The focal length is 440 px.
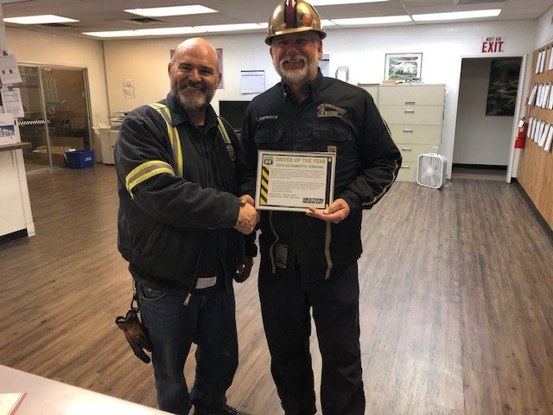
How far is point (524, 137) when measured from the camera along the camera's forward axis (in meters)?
6.57

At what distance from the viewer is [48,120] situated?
8.39 meters

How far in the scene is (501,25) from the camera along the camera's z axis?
267 inches

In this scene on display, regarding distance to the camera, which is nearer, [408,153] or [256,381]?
[256,381]

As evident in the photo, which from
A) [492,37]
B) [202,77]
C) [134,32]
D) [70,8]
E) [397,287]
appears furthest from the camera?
[134,32]

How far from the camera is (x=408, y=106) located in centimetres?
712

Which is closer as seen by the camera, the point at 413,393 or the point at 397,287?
the point at 413,393

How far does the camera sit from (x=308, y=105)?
1553 millimetres

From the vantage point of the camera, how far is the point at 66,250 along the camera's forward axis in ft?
13.4

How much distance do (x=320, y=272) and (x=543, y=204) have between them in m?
4.36

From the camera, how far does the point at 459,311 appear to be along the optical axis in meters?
2.91

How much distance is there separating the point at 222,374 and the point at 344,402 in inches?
20.3

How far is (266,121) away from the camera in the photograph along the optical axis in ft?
5.25

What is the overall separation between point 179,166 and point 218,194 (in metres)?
0.17

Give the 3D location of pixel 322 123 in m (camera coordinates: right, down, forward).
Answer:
(0.16, -0.29, 1.53)

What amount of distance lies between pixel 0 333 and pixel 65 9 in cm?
471

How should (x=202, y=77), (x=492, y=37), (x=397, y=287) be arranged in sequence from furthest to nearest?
1. (x=492, y=37)
2. (x=397, y=287)
3. (x=202, y=77)

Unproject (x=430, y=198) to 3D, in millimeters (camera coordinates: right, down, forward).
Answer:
(2159, -127, 6133)

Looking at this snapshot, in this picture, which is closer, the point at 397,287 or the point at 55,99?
the point at 397,287

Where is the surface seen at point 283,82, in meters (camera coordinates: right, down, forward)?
(0.03, -0.45, 1.57)

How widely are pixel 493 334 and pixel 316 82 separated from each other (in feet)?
6.56

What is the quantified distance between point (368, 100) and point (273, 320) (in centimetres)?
91

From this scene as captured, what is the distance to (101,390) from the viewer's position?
2150mm
